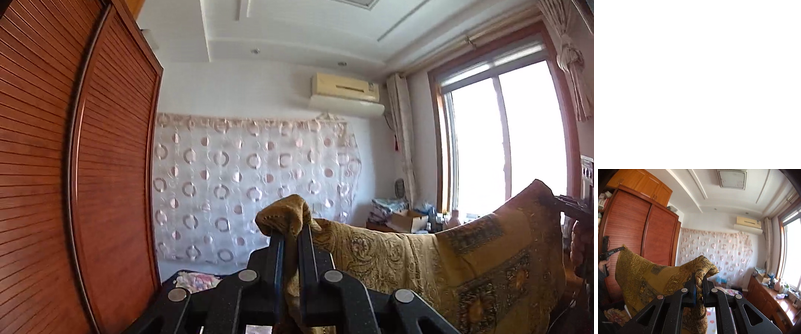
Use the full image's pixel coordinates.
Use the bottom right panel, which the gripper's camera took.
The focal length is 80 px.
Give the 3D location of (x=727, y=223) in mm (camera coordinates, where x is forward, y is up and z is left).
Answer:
(2165, 1006, -857)

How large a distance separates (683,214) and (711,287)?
2.981 meters

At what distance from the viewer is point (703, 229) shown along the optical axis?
2413mm

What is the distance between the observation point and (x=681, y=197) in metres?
1.687

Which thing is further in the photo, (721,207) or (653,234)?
(721,207)

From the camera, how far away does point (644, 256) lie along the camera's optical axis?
3.365ft

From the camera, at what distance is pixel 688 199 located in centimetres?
179.3

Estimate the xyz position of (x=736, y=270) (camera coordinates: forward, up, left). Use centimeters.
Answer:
(207.0, -43.7, -110.0)

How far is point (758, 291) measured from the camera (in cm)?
109.5

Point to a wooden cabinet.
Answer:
[769, 297]

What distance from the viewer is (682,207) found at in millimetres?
2268

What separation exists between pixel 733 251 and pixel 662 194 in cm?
229.3

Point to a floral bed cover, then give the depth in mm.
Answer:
(712, 319), 457 mm

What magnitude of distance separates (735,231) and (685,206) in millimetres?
1773

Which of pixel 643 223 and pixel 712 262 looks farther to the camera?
pixel 712 262

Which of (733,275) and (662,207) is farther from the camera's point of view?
(733,275)

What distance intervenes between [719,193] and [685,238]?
5.770 feet

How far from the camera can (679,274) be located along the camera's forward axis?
0.450 feet

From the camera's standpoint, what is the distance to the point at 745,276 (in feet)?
6.535
